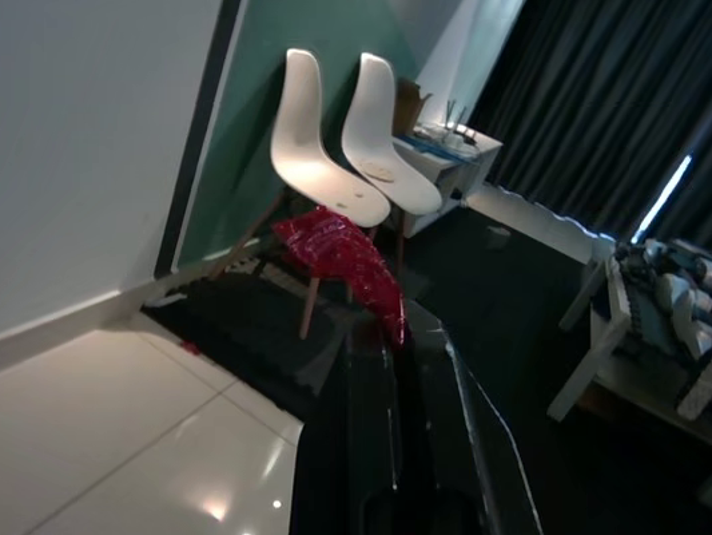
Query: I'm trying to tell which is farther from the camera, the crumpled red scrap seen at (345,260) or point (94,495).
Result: Point (94,495)
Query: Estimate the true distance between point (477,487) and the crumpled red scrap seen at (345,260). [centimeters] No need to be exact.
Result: 5 cm
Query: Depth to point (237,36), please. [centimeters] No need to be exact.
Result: 121 cm
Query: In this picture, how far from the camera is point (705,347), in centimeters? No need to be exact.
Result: 150 cm
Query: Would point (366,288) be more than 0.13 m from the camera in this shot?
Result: No
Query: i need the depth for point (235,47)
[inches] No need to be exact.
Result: 48 in
